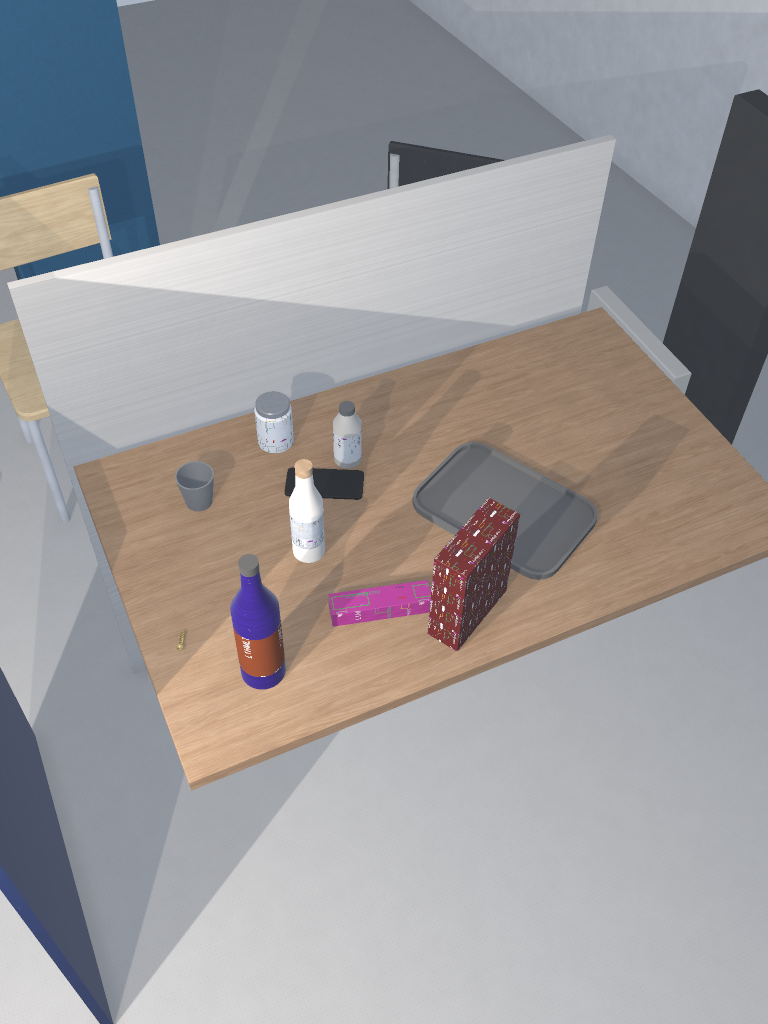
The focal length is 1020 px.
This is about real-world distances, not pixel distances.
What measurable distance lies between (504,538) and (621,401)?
653 millimetres

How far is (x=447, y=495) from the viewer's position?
6.534 ft

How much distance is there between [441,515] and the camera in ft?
6.425

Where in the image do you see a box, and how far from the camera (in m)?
(472, 573), 1.614 m

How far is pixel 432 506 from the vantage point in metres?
1.973

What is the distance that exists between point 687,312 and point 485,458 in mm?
1331

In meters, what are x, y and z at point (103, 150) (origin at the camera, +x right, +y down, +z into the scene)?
(-0.858, -1.106, 3.122)

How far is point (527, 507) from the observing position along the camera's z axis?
1975 millimetres

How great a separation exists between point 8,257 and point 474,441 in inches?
61.11

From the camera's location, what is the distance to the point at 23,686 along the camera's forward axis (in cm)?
273.9

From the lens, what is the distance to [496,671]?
2.792 metres

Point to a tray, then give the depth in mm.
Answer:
(517, 488), 2006 mm

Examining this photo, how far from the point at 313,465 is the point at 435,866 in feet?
3.460

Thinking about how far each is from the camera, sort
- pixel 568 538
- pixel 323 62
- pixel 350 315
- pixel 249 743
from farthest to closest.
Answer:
pixel 323 62
pixel 350 315
pixel 568 538
pixel 249 743

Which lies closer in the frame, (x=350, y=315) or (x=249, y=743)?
(x=249, y=743)

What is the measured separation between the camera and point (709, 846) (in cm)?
248.2

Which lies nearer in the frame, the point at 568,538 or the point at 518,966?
the point at 568,538

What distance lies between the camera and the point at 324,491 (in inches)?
78.20

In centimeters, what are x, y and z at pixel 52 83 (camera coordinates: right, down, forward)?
(-94.7, -122.4, 291.6)
